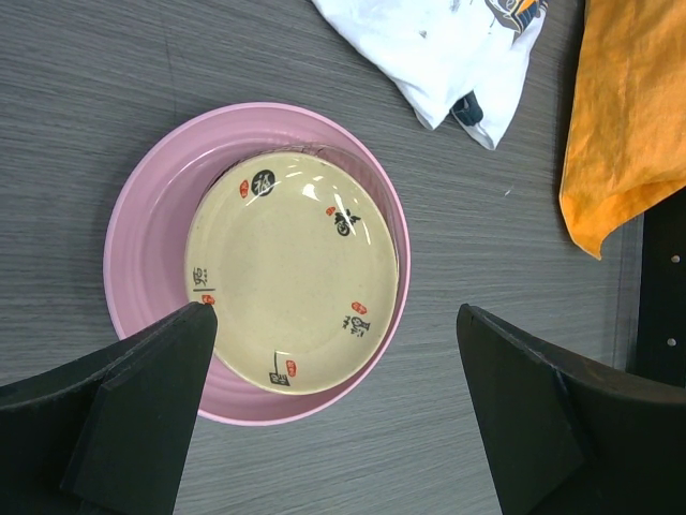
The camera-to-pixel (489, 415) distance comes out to 0.118 m.
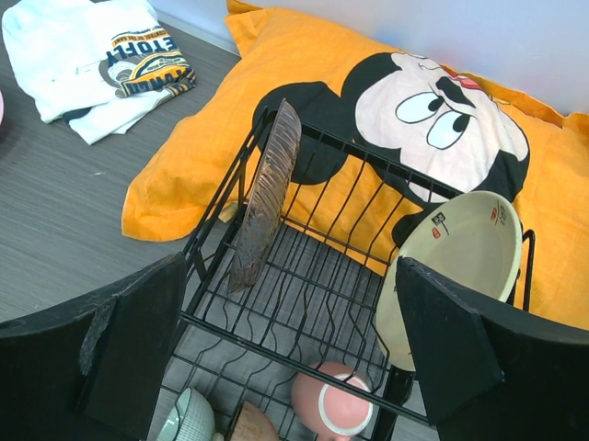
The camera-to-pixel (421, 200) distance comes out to 0.441 m.
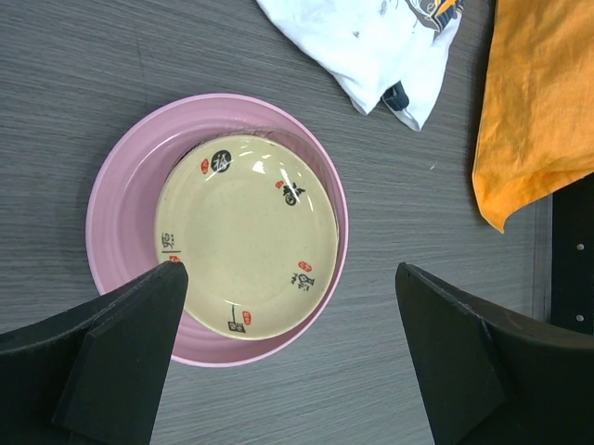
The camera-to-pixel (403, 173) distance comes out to 0.390 m.
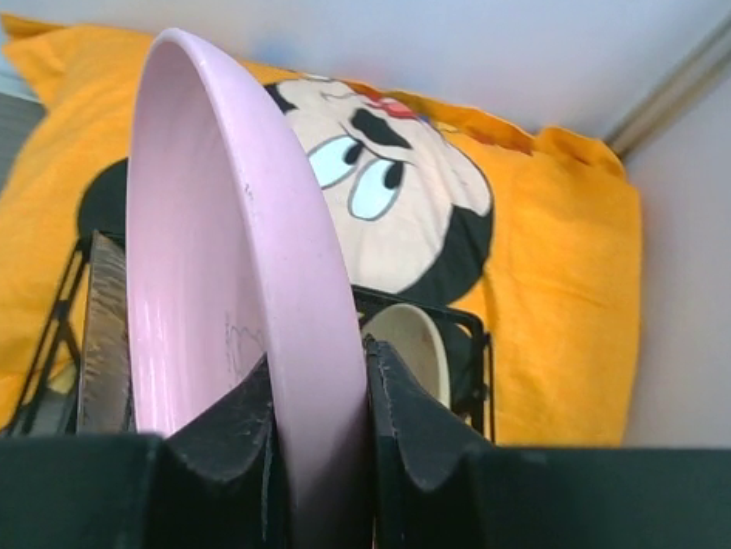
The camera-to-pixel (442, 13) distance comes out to 0.587 m.
